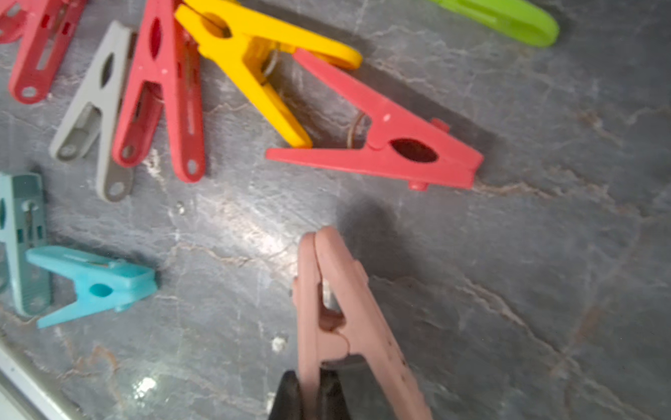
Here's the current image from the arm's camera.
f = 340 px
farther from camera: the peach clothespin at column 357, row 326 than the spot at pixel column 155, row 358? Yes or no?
no

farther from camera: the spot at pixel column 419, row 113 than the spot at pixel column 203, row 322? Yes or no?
no

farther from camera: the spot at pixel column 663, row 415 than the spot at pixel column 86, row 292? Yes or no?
no

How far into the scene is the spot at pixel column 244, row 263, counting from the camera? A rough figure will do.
Roughly 11 centimeters from the viewpoint.

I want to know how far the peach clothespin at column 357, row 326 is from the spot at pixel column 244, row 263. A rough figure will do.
Around 4 centimeters, point to point.

